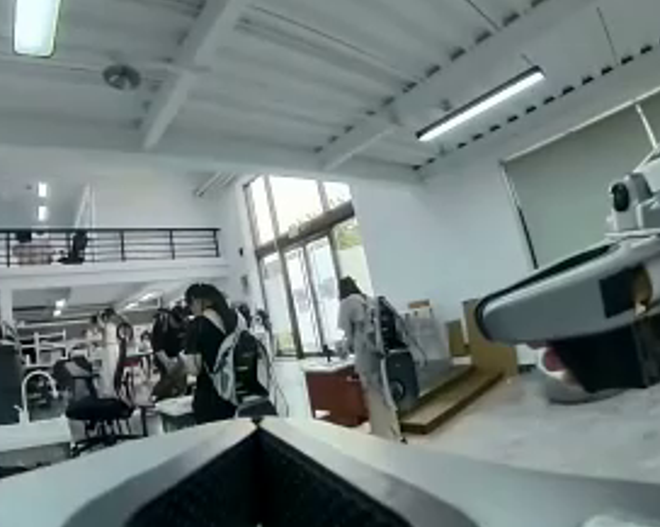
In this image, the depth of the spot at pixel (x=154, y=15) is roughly 155.4 cm.
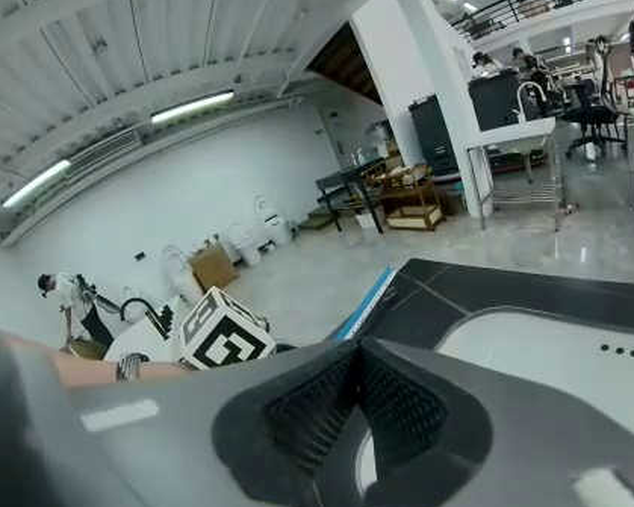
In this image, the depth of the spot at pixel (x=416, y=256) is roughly 192.1 cm.
